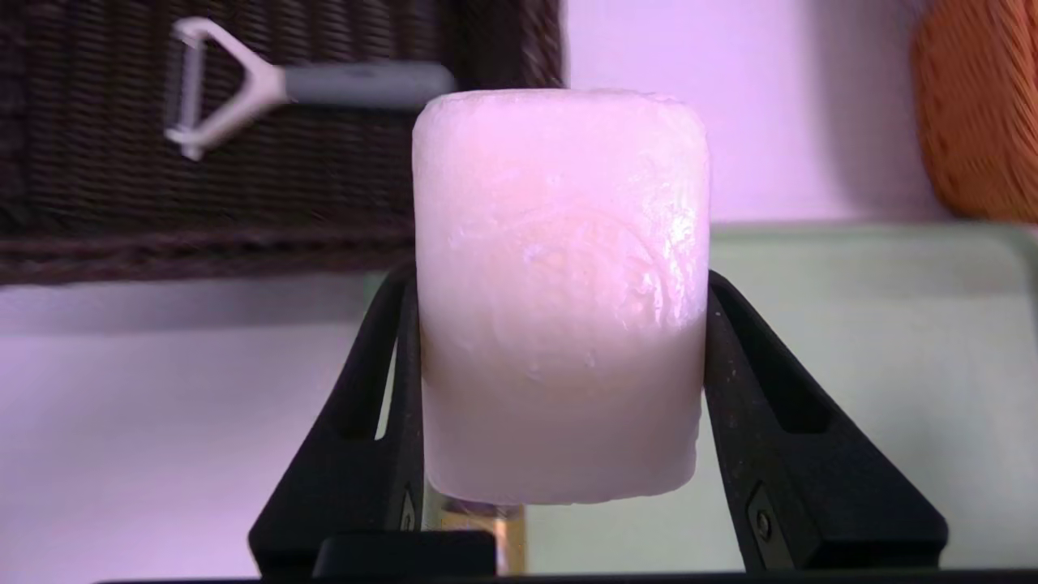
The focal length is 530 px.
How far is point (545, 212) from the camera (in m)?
0.110
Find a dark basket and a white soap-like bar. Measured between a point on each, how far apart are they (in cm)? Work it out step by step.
Dark basket: pixel (105, 186), depth ≈ 27.0 cm
White soap-like bar: pixel (559, 293), depth ≈ 11.1 cm
Gap across the image ≈ 23.2 cm
Depth gap = 27.0 − 11.1 = 15.9 cm
Total distance = √(gap across the image² + depth gap²) = √(23.2² + 15.9²) = 28.1 cm
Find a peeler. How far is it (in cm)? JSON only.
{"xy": [268, 82], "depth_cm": 26.3}
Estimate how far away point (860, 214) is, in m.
0.306
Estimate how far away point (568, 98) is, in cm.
11.1
